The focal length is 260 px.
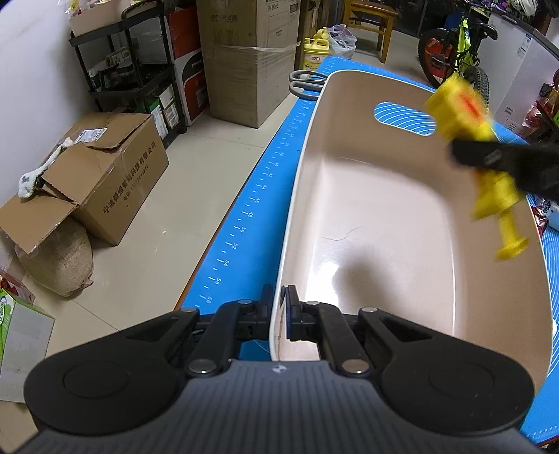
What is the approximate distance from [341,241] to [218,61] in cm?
88.8

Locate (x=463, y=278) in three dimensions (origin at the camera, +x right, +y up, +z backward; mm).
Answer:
(197, -55, -226)

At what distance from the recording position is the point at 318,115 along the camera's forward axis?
7.96 inches

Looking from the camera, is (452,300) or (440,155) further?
(440,155)

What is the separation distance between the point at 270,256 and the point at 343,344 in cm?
18.1

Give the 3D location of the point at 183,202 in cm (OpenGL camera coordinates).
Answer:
(-32.3, 8.6, -82.3)

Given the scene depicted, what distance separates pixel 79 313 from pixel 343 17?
2136mm

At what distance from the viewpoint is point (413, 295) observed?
22.6 cm

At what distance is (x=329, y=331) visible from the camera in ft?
0.253

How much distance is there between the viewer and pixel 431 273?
23.9 centimetres

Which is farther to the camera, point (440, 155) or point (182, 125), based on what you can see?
point (182, 125)

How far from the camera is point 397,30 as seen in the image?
212.1 centimetres

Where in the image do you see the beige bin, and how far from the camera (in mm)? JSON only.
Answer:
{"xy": [384, 223], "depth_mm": 269}

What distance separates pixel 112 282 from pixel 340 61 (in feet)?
2.821

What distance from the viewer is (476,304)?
195 millimetres

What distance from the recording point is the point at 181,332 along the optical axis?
2.88 inches

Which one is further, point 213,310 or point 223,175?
point 223,175

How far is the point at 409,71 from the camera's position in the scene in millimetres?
1511
